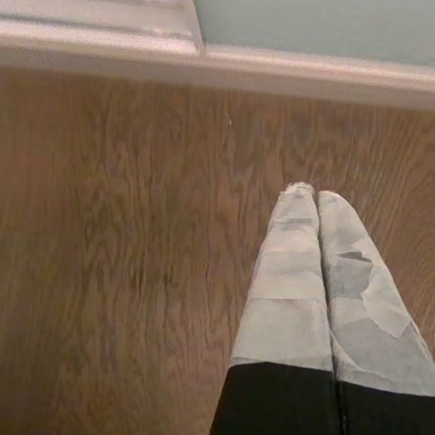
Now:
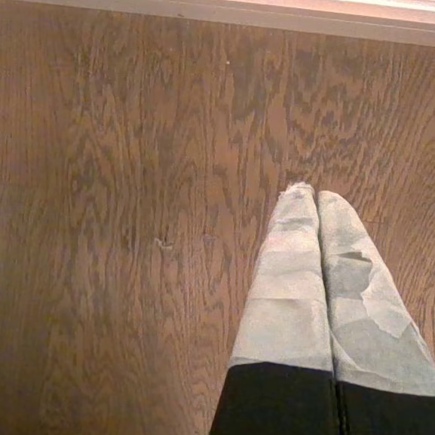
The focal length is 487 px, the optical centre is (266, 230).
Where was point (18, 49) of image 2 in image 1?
[43, 111]
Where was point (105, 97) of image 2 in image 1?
[119, 152]
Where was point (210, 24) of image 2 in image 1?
[214, 90]
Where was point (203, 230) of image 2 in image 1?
[205, 272]
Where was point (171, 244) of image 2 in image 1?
[175, 285]
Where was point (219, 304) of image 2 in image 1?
[219, 342]
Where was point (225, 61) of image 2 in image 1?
[227, 121]
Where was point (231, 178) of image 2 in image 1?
[232, 224]
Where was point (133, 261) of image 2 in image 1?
[140, 301]
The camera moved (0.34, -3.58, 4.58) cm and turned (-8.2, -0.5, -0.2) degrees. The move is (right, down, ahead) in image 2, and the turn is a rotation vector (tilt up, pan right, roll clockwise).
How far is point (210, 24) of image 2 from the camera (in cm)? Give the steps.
Same point in image 1: (214, 90)
Lens distortion: small
With the camera's turn undone = (214, 90) rotated by (8.2, 0.5, 0.2) degrees = (216, 11)
Parallax in y = 11 - 24 = -13 px
Pixels from centre = 11 - 230 = -219 px
Depth = (focal length * move down - pixels from centre * move ahead) / parallax = (487 * (-3.58) - (-219) * 4.58) / (-13) = (-1743.46 - (-1003.02)) / (-13) = -740.44 / (-13) = 57.0 cm
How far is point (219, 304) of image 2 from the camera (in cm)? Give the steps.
Same point in image 1: (219, 342)
Lens distortion: small
With the camera's turn undone = (219, 342) rotated by (8.2, 0.5, 0.2) degrees = (224, 270)
Parallax in y = 270 - 304 = -34 px
Pixels from centre = 270 - 230 = 40 px
Depth = (focal length * move down - pixels from centre * move ahead) / parallax = (487 * (-3.58) - 40 * 4.58) / (-34) = (-1743.46 - 183.2) / (-34) = -1926.66 / (-34) = 56.7 cm
